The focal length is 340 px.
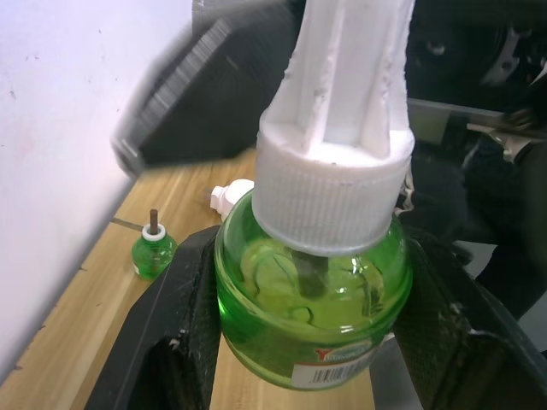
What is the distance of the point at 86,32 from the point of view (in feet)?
0.93

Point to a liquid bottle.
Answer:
[316,289]

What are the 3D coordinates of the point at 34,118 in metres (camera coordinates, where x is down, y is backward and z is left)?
(-0.062, -0.237, 0.170)

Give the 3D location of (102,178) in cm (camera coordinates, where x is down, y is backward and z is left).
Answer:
(-2.7, -34.7, 17.6)

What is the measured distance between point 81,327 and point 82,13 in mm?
266

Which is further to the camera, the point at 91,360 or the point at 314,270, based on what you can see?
the point at 91,360

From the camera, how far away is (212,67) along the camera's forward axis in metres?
0.06

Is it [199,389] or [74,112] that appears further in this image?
[74,112]

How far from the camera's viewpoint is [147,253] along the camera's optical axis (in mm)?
323

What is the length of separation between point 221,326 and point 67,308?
0.29 metres

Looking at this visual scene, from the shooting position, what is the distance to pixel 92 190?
329 millimetres

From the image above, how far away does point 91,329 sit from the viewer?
291 millimetres

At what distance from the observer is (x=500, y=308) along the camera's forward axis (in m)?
0.06

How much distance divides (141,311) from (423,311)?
5.5 cm

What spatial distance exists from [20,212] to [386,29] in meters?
0.27

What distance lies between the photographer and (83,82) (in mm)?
289

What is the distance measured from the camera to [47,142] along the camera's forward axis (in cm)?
25.4

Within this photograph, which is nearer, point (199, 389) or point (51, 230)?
point (199, 389)
